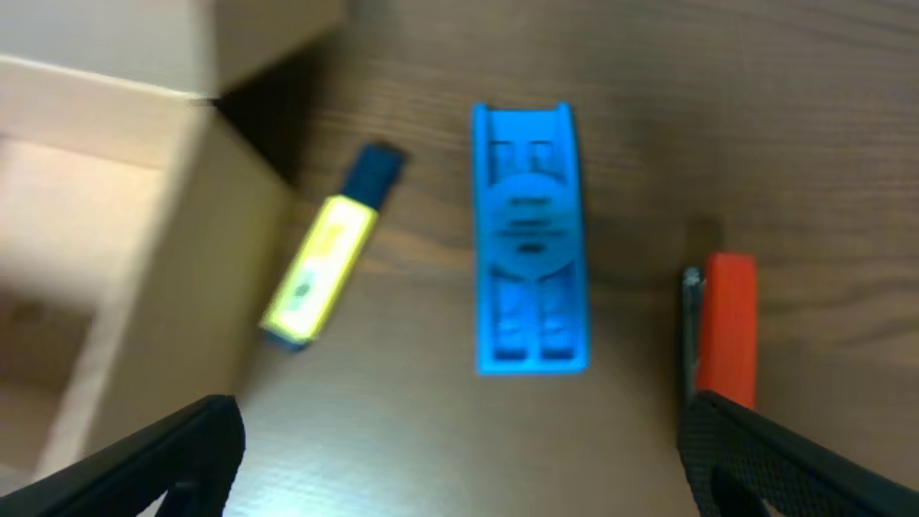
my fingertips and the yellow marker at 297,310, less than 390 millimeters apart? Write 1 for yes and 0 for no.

1

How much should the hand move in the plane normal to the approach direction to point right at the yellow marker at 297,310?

left 82 millimeters, down 54 millimeters

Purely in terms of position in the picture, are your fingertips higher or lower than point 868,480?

higher

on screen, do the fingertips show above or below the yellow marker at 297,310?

below

